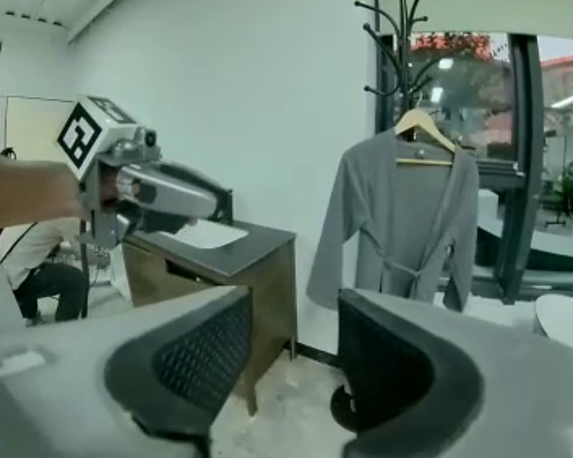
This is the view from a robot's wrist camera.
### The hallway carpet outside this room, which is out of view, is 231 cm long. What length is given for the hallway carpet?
231 cm

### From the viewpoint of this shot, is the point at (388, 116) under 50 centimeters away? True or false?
False.

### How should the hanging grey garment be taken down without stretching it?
Lift the hanger by its hook and support the fabric rather than pulling on a sleeve.

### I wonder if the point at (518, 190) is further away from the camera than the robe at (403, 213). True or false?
True.

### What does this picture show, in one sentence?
It shows a gripper's view of a room where a grey garment hangs from a black stand near a window, with a desk and a second gripper to the left.

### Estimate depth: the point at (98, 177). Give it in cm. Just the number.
20.1

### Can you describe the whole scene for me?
A grey garment with a tied waist hangs on a wooden hanger from a black stand beside large windows. To its left is a dark-topped desk against a pale wall, with another gripper bearing a black and white marker reaching in and a seated person partly visible at the left edge. Two dark gripper fingers frame the bottom of the view.

